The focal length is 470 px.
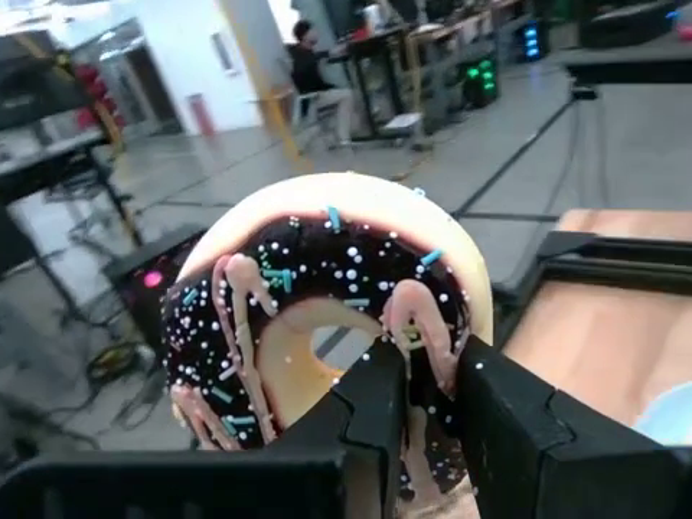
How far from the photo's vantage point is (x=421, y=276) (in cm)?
9.0

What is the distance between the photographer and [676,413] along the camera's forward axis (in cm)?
30.2

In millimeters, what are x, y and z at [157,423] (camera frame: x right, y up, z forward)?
(-725, -634, 1846)

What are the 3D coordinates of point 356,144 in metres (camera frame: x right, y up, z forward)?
(0.111, 1.099, 4.497)

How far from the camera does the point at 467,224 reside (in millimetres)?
2456

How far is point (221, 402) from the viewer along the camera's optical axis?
10.8 centimetres

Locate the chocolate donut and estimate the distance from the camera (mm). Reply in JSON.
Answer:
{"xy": [329, 312], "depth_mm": 97}

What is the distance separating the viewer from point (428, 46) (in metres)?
3.714

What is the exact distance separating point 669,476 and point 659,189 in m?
2.648

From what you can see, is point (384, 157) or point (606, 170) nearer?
point (606, 170)

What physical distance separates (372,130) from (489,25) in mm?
1628

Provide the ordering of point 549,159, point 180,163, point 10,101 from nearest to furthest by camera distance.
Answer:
point 10,101 → point 549,159 → point 180,163

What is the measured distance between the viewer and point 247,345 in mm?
102

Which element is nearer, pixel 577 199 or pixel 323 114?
pixel 577 199

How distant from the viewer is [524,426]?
6.2 centimetres

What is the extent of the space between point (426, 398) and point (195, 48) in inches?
251.59

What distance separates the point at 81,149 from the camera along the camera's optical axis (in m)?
2.354

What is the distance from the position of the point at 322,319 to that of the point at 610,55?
0.896 m
